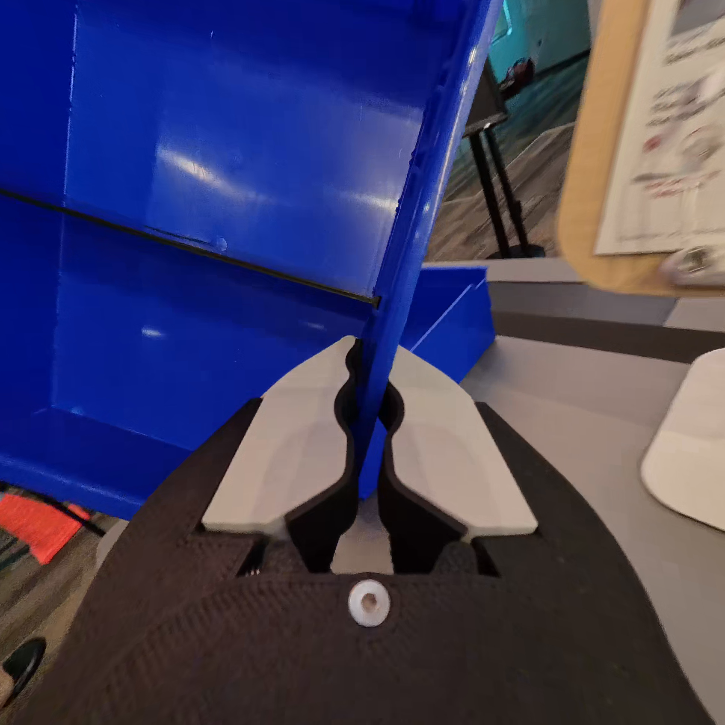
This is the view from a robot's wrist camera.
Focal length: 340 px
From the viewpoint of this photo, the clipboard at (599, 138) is 8 in away.
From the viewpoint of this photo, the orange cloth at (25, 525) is 78 in away.
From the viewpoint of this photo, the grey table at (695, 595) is 8 in away.
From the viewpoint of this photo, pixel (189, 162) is 7 in away.
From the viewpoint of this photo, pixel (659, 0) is 7 in away.
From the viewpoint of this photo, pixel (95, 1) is 7 in away.
